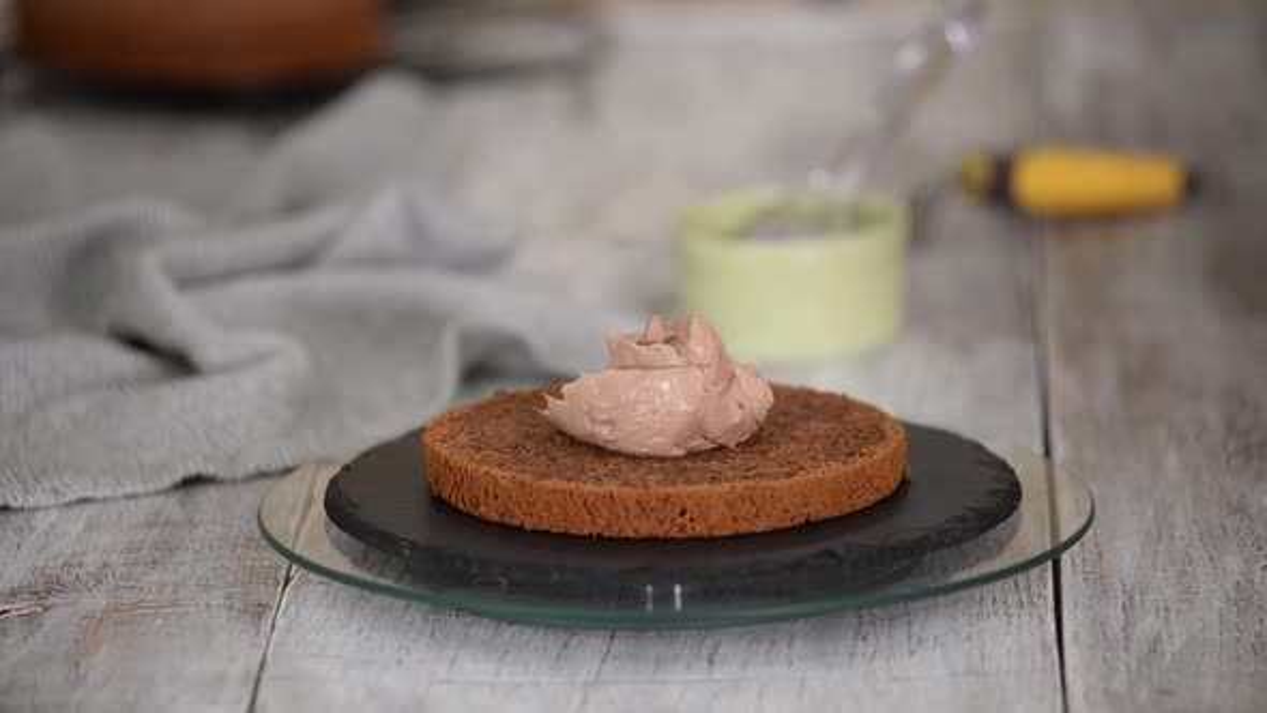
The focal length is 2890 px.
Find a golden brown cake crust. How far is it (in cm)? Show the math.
Position in the image: (664, 488)
Opposite edges: (428, 475), (905, 467)
Size in pixels = √((905 - 428)² + (475 - 467)²) = 477 px
Real size ≈ 17.0 cm
Depth = focal length × real size / size in pixels = 2890 × 17.0 / 477 = 103.0 cm
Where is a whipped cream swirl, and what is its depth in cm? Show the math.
Position in the image: (664, 394)
Opposite edges: (546, 406), (767, 383)
Size in pixels = √((767 - 546)² + (406 - 383)²) = 222 px
Real size ≈ 8.1 cm
Depth = focal length × real size / size in pixels = 2890 × 8.1 / 222 = 105.4 cm
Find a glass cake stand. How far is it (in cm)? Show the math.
Position in the image: (653, 580)
Opposite edges: (293, 561), (1085, 529)
Size in pixels = √((1085 - 293)² + (561 - 529)²) = 793 px
Real size ≈ 27.1 cm
Depth = focal length × real size / size in pixels = 2890 × 27.1 / 793 = 98.8 cm
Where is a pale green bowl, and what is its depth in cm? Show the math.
Position in the image: (795, 273)
Opposite edges: (679, 267), (905, 280)
Size in pixels = √((905 - 679)² + (280 - 267)²) = 226 px
Real size ≈ 11.3 cm
Depth = focal length × real size / size in pixels = 2890 × 11.3 / 226 = 144.5 cm
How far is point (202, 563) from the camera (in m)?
1.13
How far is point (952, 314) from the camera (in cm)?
153.7
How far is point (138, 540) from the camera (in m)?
1.16
